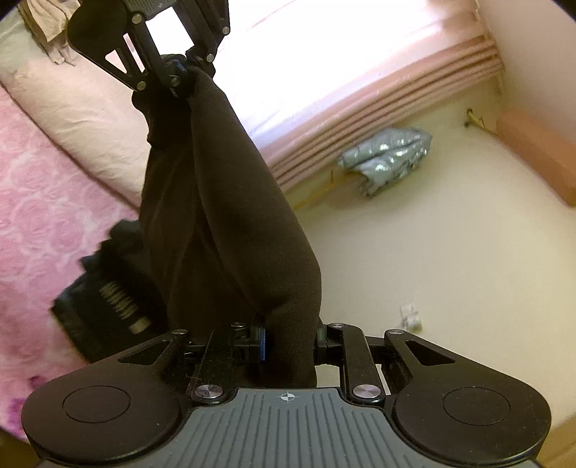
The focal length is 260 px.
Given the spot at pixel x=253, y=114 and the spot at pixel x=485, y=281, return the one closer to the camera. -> the spot at pixel x=485, y=281
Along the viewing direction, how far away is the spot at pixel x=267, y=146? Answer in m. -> about 2.36 m
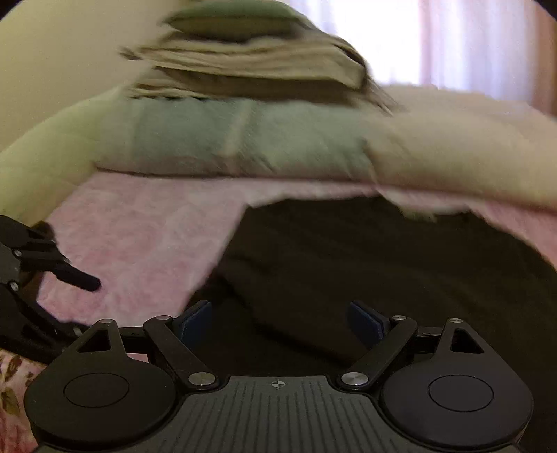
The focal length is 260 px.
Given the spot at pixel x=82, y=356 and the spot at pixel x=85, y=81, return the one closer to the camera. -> the spot at pixel x=82, y=356
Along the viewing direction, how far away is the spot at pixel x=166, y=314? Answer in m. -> about 0.27 m
